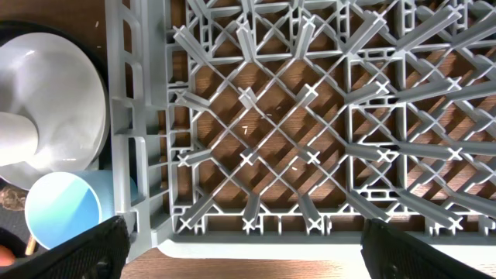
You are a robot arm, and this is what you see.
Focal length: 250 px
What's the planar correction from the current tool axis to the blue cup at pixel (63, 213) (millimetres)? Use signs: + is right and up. -194, -111
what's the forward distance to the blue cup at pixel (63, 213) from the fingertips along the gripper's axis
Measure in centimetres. 13.4
